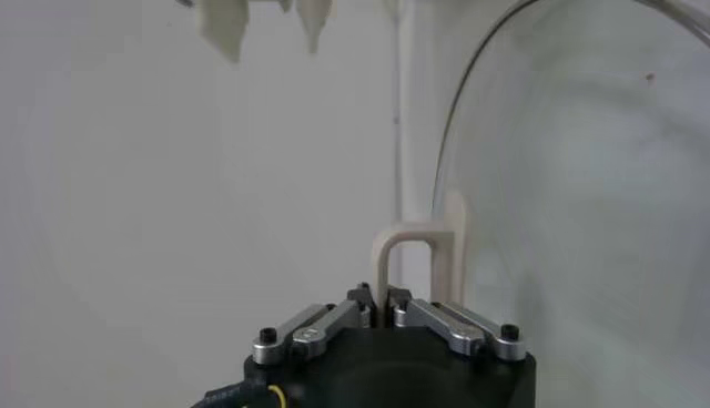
<question>How far is the surface at <632, 102> from me, looking through this camera, in centimeters? Number only.</question>
<answer>14.6</answer>
<question>How far does the surface at <588, 256> lie from the point of view of this shot, in centimeters? Number only.</question>
<answer>17.4</answer>
<question>Of the surface at <677, 301> and the surface at <404, 33>, which lies nearer to the camera?</question>
<answer>surface at <677, 301></answer>
<question>Measure how far the surface at <632, 102> and the surface at <677, 301> are from each other. Measure in centimeters. Number only.</question>
<answer>7.8</answer>
<question>Find the depth of the surface at <266, 184>. Measure in centimeters. Number only.</question>
<answer>53.7</answer>
